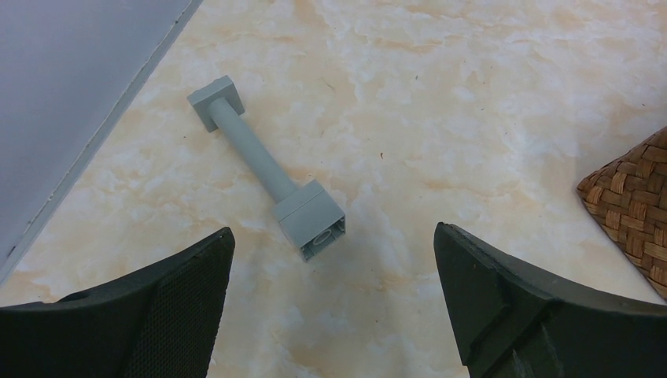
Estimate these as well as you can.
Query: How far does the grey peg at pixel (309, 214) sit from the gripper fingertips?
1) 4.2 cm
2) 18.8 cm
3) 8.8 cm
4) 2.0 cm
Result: 1)
